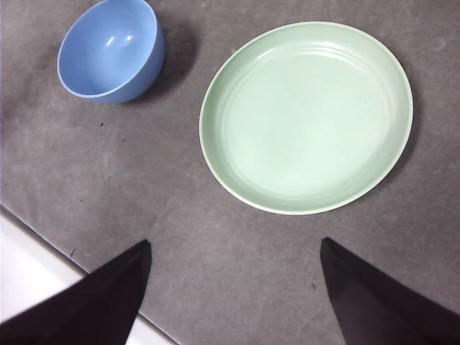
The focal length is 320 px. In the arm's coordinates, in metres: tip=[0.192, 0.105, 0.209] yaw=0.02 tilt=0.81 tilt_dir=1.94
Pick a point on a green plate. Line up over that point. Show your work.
Green plate: at (305, 116)
Going straight down, the gripper lands at: (307, 280)
Error right in the picture ≈ 0.012 m
Error up in the picture ≈ 0.158 m
Picture right, in the arm's axes = (cos(yaw), sin(yaw)) = (cos(0.02), sin(0.02)) = (1.000, 0.020)
Picture up, in the arm's axes = (-sin(yaw), cos(yaw)) = (-0.020, 1.000)
Move = error right × picture right + error up × picture up = 0.012 × (1.000, 0.020) + 0.158 × (-0.020, 1.000) = (0.009, 0.158) m
Goal = tip + move = (0.192, 0.105) + (0.009, 0.158) = (0.201, 0.263) m
Distance to move = √(0.009² + 0.158²) = 0.158 m
Lined up before the move (within 0.02 m)? 0.158 ≥ 0.02, so no
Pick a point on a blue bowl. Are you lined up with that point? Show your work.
Blue bowl: at (111, 57)
Going straight down, the gripper lands at: (307, 280)
Error right in the picture ≈ -0.231 m
Error up in the picture ≈ 0.280 m
Picture right, in the arm's axes = (cos(yaw), sin(yaw)) = (cos(0.02), sin(0.02)) = (1.000, 0.020)
Picture up, in the arm's axes = (-sin(yaw), cos(yaw)) = (-0.020, 1.000)
Move = error right × picture right + error up × picture up = -0.231 × (1.000, 0.020) + 0.280 × (-0.020, 1.000) = (-0.237, 0.275) m
Goal = tip + move = (0.192, 0.105) + (-0.237, 0.275) = (-0.045, 0.380) m
Distance to move = √((-0.237)² + 0.275²) = 0.363 m
Lined up (within 0.02 m)? 0.363 ≥ 0.02, so no
